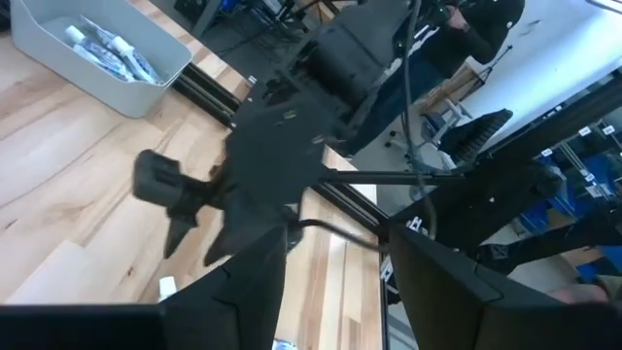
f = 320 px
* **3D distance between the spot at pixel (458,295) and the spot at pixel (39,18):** 0.616 m.
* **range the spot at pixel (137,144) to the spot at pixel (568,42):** 5.015 m.
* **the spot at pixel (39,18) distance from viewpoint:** 0.442 m.
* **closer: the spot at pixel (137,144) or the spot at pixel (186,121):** The spot at pixel (137,144).
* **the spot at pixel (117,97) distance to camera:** 0.439 m.
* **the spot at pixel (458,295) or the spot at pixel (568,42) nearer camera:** The spot at pixel (458,295).
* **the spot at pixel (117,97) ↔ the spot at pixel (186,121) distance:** 0.116 m.
